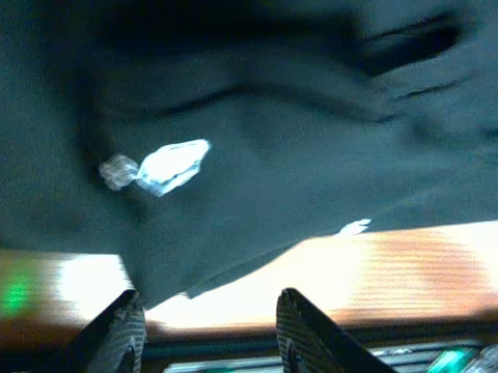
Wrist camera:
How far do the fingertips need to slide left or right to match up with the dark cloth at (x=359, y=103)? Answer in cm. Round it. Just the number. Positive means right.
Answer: +7
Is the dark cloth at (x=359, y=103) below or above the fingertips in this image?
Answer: above
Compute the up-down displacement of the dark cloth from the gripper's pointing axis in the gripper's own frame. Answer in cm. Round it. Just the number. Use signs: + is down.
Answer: -4
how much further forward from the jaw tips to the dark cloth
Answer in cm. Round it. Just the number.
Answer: 9
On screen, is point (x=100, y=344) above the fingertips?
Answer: no
